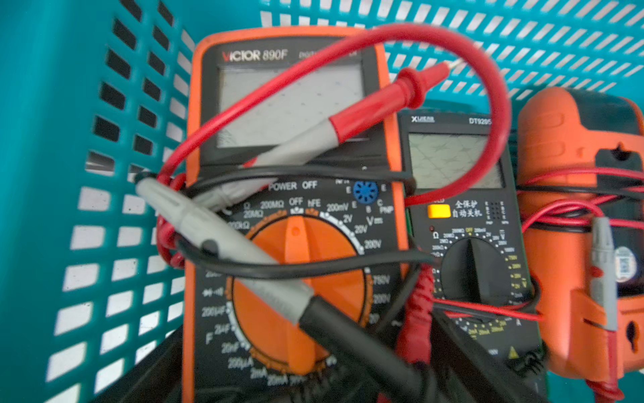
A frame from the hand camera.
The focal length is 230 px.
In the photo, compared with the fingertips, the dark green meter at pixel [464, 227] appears higher.
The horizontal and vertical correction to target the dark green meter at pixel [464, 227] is 9cm to the right and 1cm up.
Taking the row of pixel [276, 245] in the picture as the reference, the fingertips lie below it.
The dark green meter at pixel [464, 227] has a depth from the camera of 15cm.
